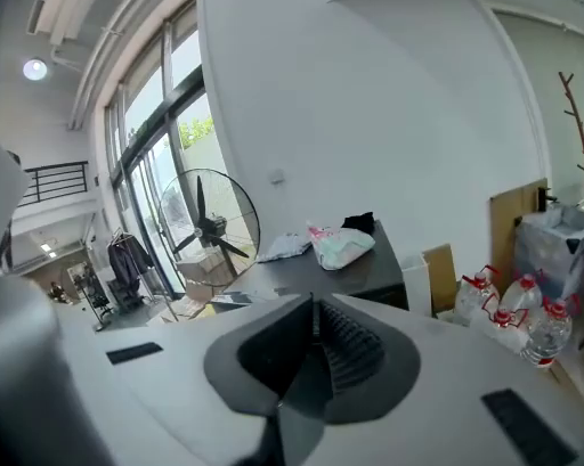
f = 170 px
Q: Which is nearer in depth, the standing fan at (210, 226) or pixel (419, 262)?
A: Pixel (419, 262)
Q: I need the actual distance from pixel (448, 285) to the standing fan at (210, 226), not the on-screen one.
A: Approximately 1.89 meters
Q: Which has the larger depth value, pixel (448, 285) or pixel (172, 117)?
A: Pixel (172, 117)
Q: How do pixel (252, 240) and pixel (294, 166) compare, which is closer to the camera?
A: Pixel (294, 166)
Q: Range to pixel (288, 135)?
A: Approximately 1.21 meters
Q: If I'm looking through this camera, how far away is pixel (211, 84)?
A: Approximately 1.26 meters
